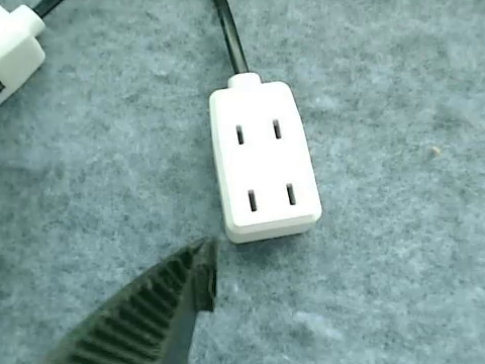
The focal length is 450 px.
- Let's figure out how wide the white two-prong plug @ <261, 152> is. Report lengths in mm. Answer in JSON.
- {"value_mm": 29}
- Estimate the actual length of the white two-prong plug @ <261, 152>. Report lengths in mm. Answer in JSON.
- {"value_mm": 57}
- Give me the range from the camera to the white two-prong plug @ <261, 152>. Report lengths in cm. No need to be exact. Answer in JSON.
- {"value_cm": 14}
